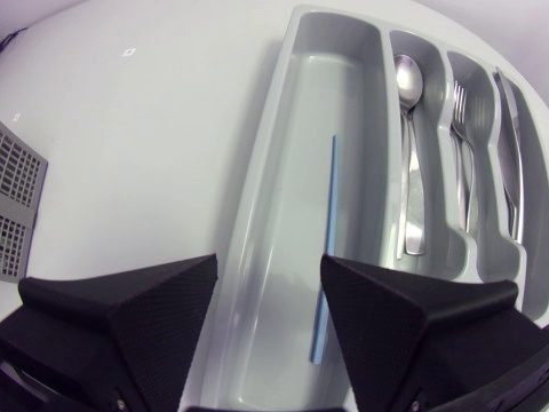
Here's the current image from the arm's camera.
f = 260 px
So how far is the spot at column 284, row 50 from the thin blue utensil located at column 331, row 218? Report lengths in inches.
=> 5.2 in
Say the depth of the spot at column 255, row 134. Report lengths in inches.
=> 8.4 in
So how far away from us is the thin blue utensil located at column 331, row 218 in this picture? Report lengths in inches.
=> 7.3 in
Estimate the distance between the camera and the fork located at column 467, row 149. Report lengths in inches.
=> 8.0 in
